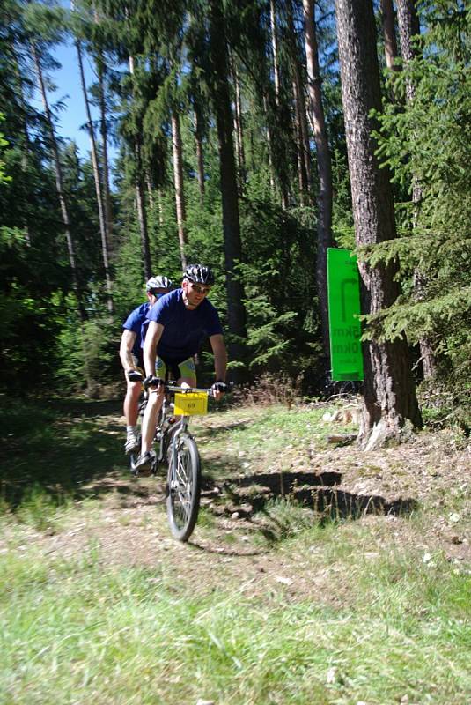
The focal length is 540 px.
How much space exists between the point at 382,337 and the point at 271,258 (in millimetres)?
9366

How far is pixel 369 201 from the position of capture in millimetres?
6141

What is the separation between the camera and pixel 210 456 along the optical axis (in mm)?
7016

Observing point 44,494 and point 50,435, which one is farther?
point 50,435

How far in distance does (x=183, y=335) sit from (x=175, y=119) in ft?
28.6

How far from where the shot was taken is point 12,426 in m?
9.00

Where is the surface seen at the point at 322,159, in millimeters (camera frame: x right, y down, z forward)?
(2140, -4724, 13203)

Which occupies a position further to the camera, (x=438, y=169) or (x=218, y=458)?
(x=218, y=458)

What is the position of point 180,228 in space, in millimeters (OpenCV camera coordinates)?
(-1836, -4094, 17797)

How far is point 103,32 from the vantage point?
12641 mm

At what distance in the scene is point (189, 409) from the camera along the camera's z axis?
4480 millimetres

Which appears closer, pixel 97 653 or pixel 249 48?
pixel 97 653

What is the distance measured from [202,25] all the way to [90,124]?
1188 centimetres

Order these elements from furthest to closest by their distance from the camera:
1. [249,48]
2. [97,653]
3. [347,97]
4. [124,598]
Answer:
[249,48]
[347,97]
[124,598]
[97,653]

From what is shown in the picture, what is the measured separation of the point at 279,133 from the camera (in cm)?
1311

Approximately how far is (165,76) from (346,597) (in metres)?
11.9

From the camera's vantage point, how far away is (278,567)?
3840 millimetres

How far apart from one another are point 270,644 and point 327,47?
75.0ft

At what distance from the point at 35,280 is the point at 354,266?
7143 mm

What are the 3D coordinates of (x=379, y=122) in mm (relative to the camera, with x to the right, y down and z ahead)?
(1680, -2669, 6258)

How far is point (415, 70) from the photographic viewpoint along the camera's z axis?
17.4ft

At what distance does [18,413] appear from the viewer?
10.0m

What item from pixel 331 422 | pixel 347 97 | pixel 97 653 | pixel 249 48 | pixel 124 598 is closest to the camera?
pixel 97 653
